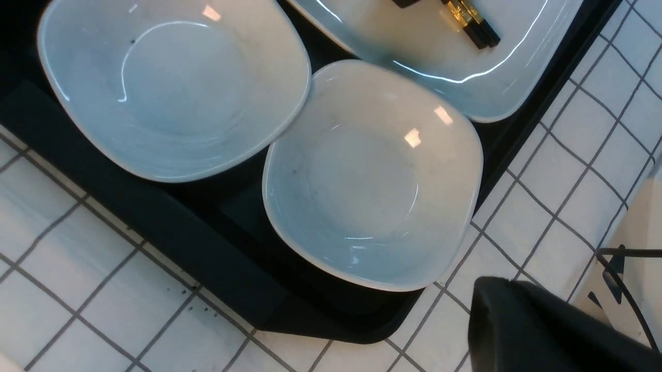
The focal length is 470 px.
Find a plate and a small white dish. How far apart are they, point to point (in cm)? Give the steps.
Plate: pixel (410, 39), depth ≈ 31.3 cm
Small white dish: pixel (373, 168), depth ≈ 29.5 cm
Gap in the image plane ≈ 9.1 cm
Depth gap = 31.3 - 29.5 = 1.8 cm
Distance = √(gap in the image plane² + depth gap²) = √(9.1² + 1.8²) = 9.3 cm
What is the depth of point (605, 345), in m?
0.09
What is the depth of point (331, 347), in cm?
27.6
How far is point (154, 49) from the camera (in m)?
0.27
